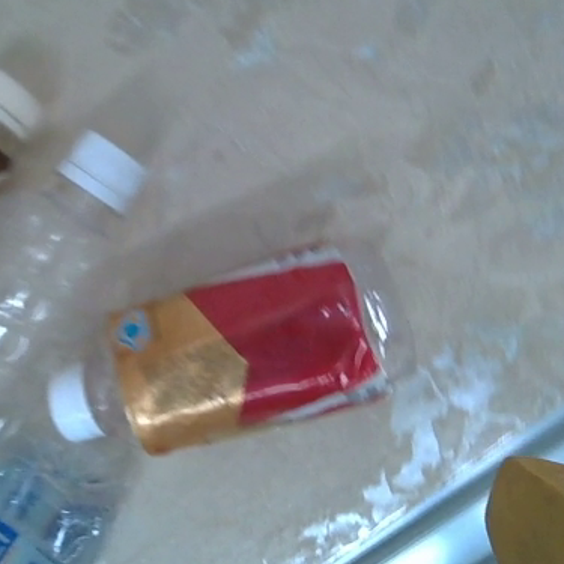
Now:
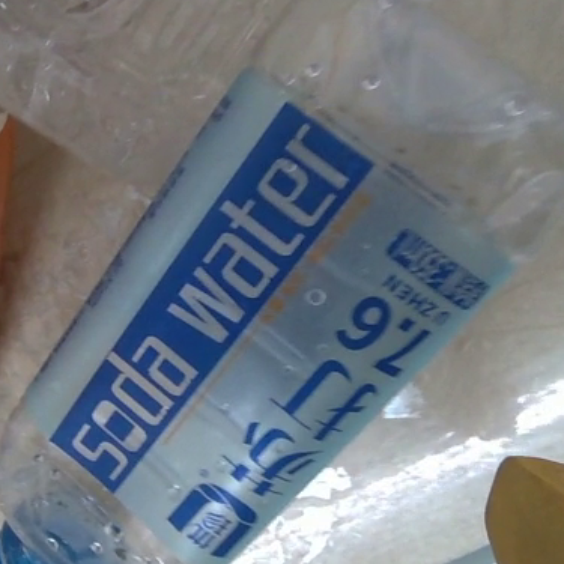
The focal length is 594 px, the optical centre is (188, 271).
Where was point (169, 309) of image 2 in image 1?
out of view
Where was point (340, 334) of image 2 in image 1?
out of view
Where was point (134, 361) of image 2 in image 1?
out of view
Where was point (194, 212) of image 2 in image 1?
out of view
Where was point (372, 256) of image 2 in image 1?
out of view
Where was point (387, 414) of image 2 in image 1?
out of view
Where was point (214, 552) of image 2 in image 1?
out of view
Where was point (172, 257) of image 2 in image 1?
out of view
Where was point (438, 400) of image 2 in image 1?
out of view
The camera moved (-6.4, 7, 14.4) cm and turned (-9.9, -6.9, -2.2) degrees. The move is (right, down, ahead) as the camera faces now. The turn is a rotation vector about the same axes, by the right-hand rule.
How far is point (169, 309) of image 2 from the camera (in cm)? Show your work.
Match in image 1: out of view, so can't triangulate
Depth ≈ 9.8 cm
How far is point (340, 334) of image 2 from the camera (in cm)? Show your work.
Match in image 1: out of view, so can't triangulate
Depth ≈ 9.1 cm
